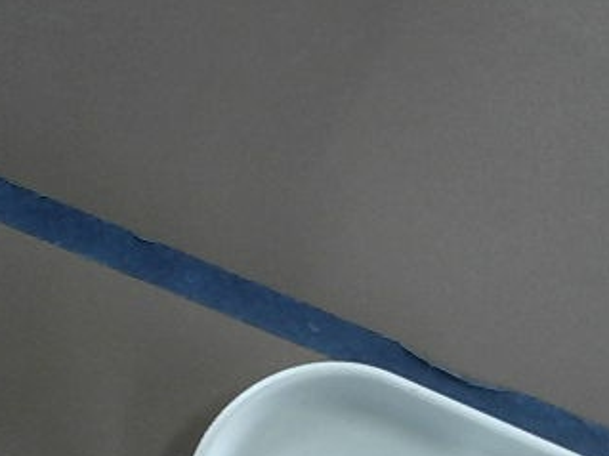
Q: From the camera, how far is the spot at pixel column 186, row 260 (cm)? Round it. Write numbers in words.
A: twenty-one centimetres
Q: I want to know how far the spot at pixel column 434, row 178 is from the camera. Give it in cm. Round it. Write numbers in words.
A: twenty-two centimetres
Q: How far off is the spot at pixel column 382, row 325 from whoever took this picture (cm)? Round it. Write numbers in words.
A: twenty-two centimetres
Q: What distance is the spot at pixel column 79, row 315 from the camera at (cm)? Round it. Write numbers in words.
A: twenty centimetres
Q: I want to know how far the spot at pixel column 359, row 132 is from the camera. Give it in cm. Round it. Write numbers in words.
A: twenty-two centimetres
